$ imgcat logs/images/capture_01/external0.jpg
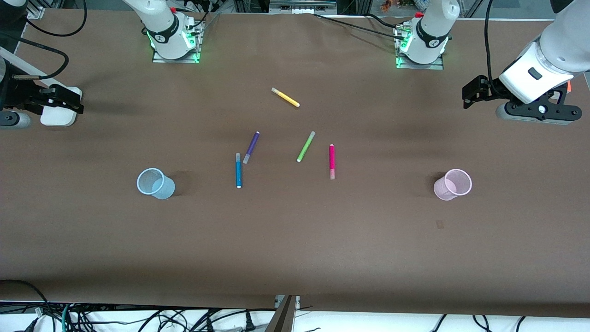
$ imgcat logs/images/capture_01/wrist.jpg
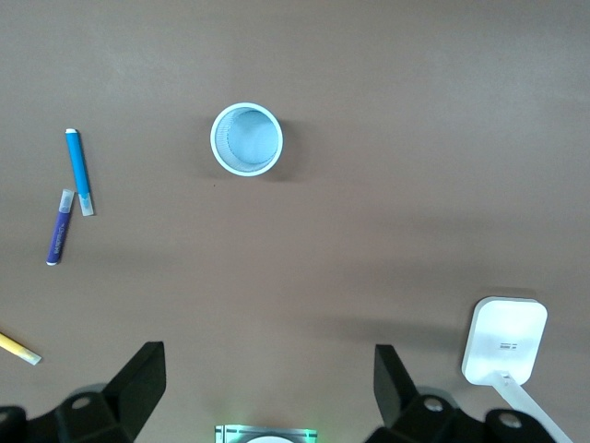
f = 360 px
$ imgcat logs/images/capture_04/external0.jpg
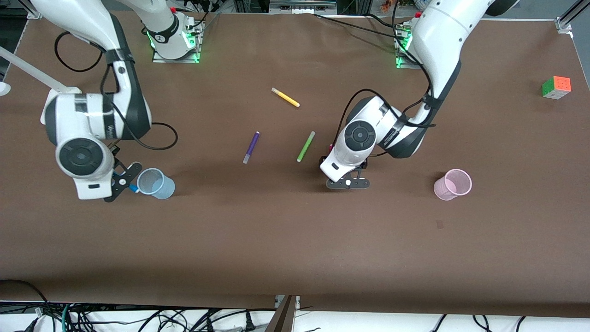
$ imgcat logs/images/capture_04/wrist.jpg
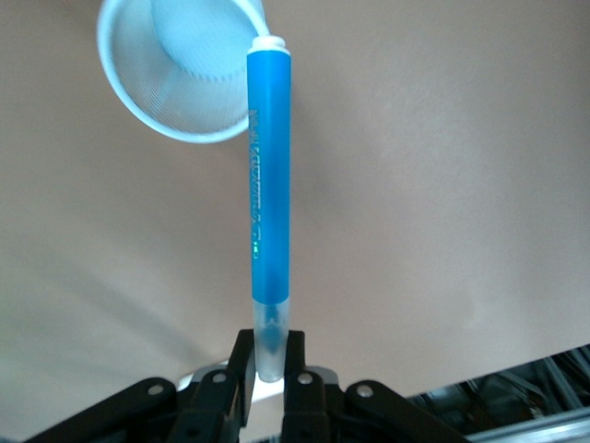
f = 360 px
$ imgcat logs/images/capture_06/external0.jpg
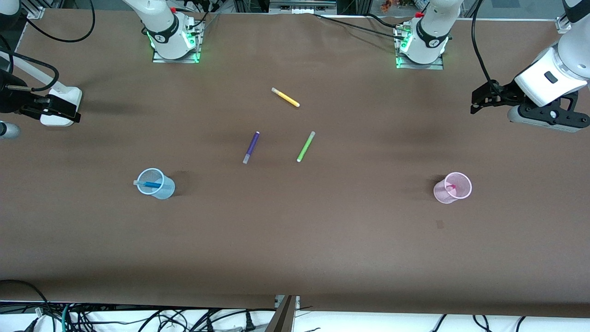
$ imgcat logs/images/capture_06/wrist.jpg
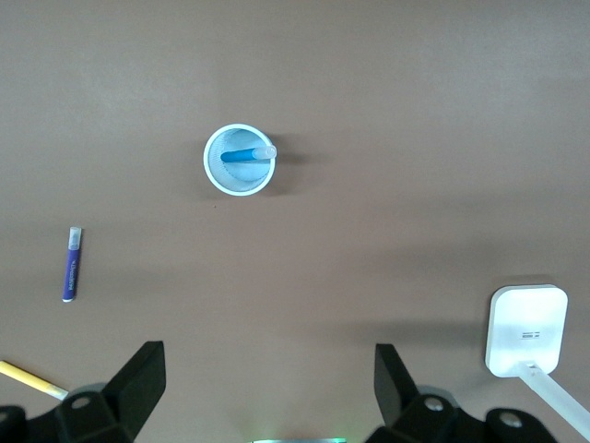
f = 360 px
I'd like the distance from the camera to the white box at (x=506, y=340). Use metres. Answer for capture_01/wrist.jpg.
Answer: 0.605 metres.
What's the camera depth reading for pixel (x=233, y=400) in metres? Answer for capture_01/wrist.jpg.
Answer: 0.659 metres.
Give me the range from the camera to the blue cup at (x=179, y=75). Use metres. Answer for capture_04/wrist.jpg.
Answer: 0.264 metres.
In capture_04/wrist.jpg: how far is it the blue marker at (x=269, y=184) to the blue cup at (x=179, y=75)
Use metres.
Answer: 0.189 metres.
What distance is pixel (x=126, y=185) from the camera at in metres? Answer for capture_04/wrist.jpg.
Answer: 0.342 metres.
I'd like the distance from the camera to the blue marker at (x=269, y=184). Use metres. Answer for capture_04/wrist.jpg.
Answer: 0.121 metres.
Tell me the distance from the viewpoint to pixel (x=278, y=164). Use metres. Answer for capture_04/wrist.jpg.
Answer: 0.120 metres.
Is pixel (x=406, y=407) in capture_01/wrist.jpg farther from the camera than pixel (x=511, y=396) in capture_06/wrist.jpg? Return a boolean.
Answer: False
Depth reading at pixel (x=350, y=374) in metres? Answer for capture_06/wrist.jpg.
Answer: 0.636 metres.
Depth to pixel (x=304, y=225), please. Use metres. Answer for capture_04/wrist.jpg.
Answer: 0.392 metres.
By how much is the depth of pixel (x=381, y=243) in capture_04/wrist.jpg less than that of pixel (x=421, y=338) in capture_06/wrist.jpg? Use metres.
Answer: 0.197 metres.
